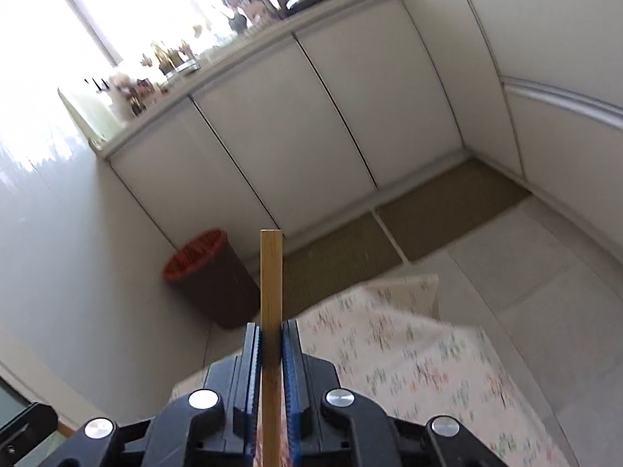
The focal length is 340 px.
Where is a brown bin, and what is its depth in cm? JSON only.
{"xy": [218, 283], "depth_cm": 109.7}
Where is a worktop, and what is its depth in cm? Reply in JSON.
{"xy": [443, 382], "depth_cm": 38.3}
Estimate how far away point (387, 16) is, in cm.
88.8
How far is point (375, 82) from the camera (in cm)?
101.4
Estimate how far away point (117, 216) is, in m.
1.074
